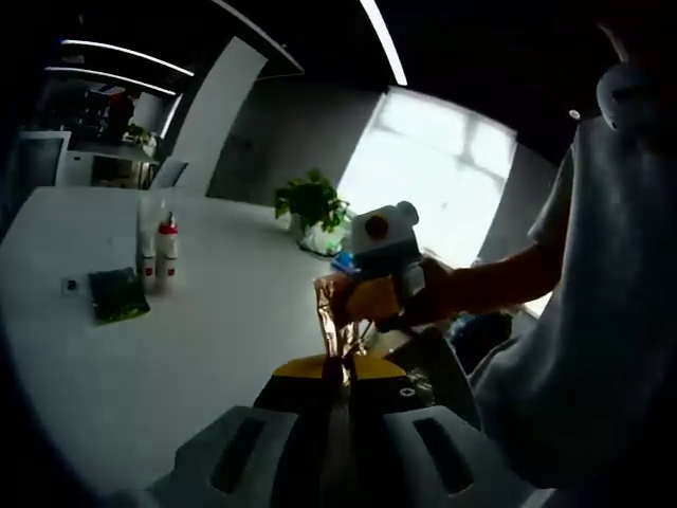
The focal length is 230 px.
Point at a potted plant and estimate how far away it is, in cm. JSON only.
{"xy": [311, 200], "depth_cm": 109.3}
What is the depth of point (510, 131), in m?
1.764
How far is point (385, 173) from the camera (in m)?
2.408
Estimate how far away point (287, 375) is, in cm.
8.5
